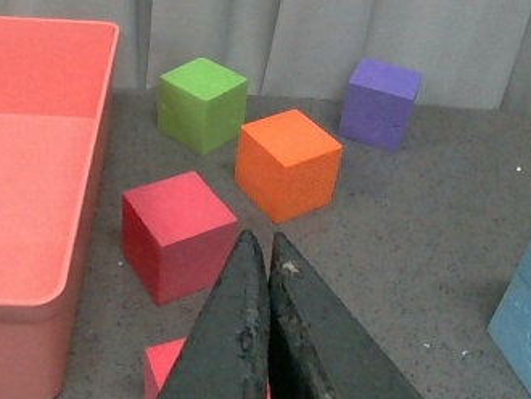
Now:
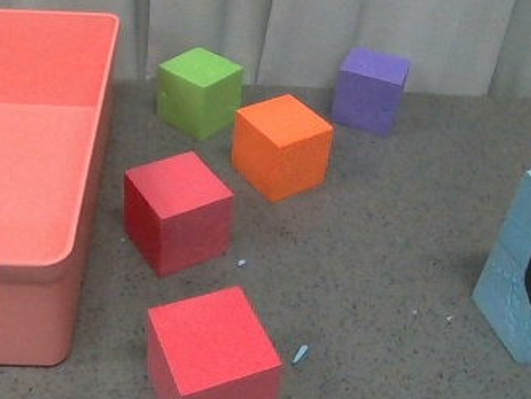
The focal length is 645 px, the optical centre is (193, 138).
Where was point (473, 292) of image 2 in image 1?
[489, 324]
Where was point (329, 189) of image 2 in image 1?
[336, 208]
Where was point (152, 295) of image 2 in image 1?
[150, 324]
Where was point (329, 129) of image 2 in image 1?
[337, 147]
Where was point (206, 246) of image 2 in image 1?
[208, 273]
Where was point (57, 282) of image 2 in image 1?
[50, 319]
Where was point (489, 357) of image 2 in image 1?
[507, 397]
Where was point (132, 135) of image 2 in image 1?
[132, 149]
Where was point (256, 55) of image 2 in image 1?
[261, 65]
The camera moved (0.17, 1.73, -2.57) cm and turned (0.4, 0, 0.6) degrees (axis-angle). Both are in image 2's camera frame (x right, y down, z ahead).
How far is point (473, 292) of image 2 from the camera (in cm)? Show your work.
Same point in image 1: (489, 324)
Lens distortion: small
Corrected for the turn = (489, 324) rotated by (-0.4, 0, -0.6) degrees = (492, 326)
Disparity in y = 326 − 292 = 34 px
Pixels from centre = 326 − 138 = 188 px
Depth = (focal length × move down − pixels from centre × move ahead) ÷ disparity = (645 × 1.73 − 188 × (-2.57)) ÷ 34 = (1115.85 − (-483.16)) ÷ 34 = 1599.01 ÷ 34 = 47.0 cm
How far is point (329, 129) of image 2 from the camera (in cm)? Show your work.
Same point in image 1: (337, 147)
Lens distortion: small
Corrected for the turn = (337, 147) rotated by (-0.4, 0, -0.6) degrees = (337, 150)
Disparity in y = 150 − 129 = 21 px
Pixels from centre = 150 − 138 = 12 px
Depth = (focal length × move down − pixels from centre × move ahead) ÷ disparity = (645 × 1.73 − 12 × (-2.57)) ÷ 21 = (1115.85 − (-30.84)) ÷ 21 = 1146.69 ÷ 21 = 54.6 cm
